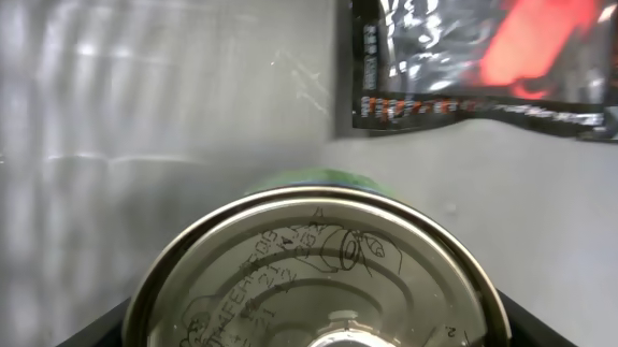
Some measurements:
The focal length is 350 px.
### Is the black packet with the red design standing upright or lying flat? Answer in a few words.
Lying flat

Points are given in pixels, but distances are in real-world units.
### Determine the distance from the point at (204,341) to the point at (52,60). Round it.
12 centimetres.

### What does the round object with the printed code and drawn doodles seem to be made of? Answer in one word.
Metal

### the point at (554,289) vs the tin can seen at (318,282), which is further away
The point at (554,289).

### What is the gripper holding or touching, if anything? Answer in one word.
Can

